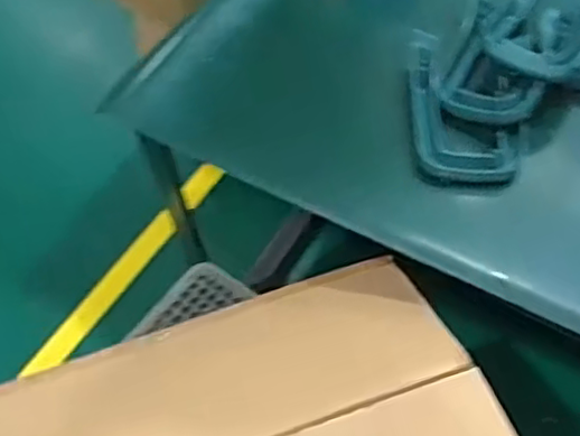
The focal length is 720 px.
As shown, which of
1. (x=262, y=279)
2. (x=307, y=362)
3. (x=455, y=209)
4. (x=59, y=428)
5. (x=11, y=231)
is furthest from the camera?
(x=11, y=231)

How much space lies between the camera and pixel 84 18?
2139 mm

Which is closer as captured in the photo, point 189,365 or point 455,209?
point 189,365

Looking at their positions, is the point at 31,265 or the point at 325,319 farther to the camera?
the point at 31,265

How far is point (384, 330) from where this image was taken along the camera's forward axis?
758 mm

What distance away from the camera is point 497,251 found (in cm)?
95.9

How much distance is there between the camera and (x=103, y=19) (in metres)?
2.156

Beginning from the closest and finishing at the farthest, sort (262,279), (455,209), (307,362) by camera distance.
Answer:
(307,362) < (455,209) < (262,279)

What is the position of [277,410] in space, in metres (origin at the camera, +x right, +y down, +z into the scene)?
(-0.012, 0.194, 0.728)

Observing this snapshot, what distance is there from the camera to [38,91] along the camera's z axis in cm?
209.6

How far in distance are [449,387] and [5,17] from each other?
183.2cm

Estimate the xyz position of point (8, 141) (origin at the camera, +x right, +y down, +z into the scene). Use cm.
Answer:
(-77.2, -21.1, 206.7)

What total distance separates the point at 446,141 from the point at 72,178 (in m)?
1.598

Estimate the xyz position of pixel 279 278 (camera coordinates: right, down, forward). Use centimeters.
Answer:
(-1.9, 12.1, 144.6)

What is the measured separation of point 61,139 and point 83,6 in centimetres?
39.1

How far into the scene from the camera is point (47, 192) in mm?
2090

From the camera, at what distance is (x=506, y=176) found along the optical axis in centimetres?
71.2

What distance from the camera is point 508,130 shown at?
28.52 inches

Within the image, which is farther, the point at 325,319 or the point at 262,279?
the point at 262,279

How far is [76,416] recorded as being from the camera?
2.243ft

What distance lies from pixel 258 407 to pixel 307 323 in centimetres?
9.9

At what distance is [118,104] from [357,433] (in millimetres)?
452

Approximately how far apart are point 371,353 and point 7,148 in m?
1.607
